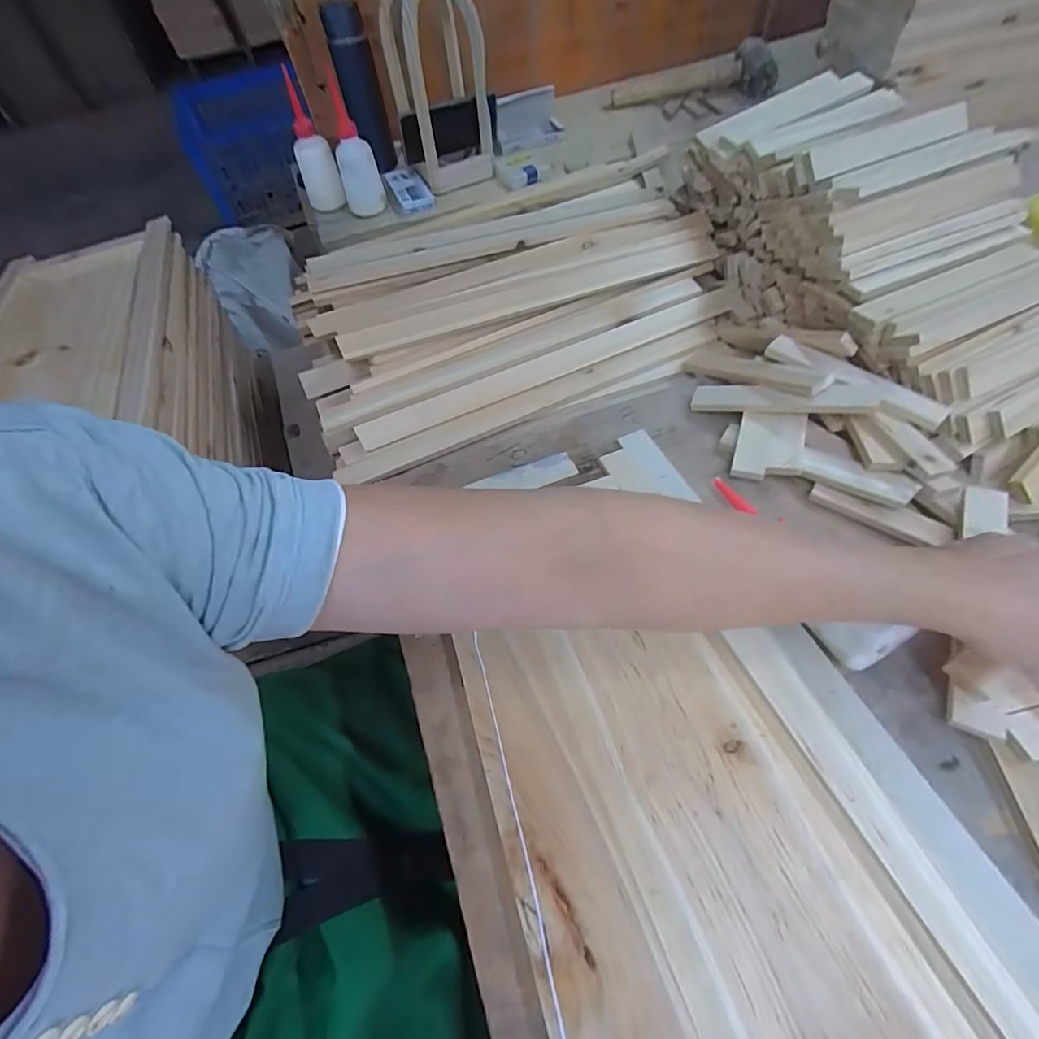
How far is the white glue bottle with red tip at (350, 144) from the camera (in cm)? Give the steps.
Endpoints: (330, 66), (369, 218)
Actual size ~ 24.0 cm
Size in the image = sqrt((369 - 330)**2 + (218 - 66)**2) = 157 px
Focal length ~ 510 px
Distance from the camera = focal length * actual size / size in the image = 510 * 24.0 / 157 = 78.0 cm
